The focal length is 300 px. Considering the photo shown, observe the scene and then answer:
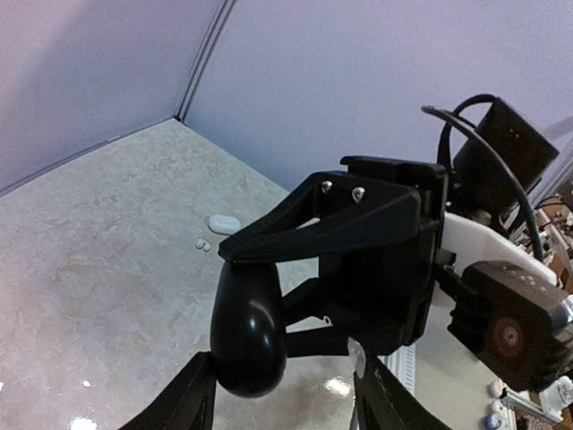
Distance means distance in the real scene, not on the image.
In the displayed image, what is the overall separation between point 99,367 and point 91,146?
496mm

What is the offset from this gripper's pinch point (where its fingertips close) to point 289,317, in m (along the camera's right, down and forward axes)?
(0.003, 0.004, 0.063)

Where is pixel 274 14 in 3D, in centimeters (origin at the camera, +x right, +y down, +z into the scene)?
(-2.6, -51.5, 69.1)

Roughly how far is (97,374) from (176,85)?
0.75m

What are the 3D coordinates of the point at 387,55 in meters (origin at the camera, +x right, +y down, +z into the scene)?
(0.254, -0.382, 0.660)

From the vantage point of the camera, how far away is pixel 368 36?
2.139ft

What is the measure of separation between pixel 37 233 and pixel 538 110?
111.8 cm

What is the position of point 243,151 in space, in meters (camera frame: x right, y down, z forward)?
(-0.121, -0.176, 0.899)

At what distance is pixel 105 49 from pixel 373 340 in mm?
616

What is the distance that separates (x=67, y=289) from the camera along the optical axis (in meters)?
0.35

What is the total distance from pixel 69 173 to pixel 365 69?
0.71 meters

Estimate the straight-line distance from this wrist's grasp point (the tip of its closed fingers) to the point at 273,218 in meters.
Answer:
0.06

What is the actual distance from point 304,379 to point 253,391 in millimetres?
411

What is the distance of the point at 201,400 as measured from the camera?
80mm

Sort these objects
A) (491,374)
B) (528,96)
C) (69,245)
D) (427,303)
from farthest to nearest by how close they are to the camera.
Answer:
1. (491,374)
2. (528,96)
3. (69,245)
4. (427,303)

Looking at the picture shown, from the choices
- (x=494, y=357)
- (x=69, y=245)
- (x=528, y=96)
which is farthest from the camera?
(x=528, y=96)

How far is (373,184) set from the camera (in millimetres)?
131

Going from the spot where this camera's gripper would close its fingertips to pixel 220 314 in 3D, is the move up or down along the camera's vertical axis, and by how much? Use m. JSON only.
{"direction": "up", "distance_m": 0.020}

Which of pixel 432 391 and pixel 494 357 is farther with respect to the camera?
pixel 432 391

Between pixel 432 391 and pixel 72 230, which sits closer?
pixel 72 230

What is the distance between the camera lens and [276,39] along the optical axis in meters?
0.72

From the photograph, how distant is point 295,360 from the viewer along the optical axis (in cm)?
45.7

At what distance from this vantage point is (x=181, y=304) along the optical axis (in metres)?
0.44

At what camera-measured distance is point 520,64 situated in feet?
1.80

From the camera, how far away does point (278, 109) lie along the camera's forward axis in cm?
81.0

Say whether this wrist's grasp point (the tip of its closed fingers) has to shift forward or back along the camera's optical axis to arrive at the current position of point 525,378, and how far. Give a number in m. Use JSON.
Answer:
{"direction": "back", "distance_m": 0.022}

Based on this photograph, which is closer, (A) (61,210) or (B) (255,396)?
(B) (255,396)
